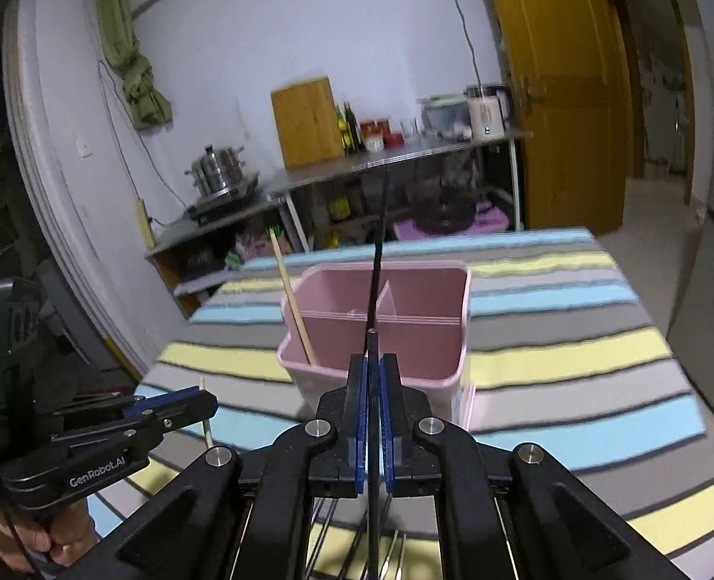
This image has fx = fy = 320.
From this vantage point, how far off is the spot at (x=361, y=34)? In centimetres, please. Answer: 124cm
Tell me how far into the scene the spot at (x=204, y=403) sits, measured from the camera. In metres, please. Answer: 0.17m
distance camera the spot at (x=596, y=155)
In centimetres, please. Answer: 129cm
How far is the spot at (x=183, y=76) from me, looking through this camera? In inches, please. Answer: 49in
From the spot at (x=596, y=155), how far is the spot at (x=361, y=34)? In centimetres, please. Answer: 143cm
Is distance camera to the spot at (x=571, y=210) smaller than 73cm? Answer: No
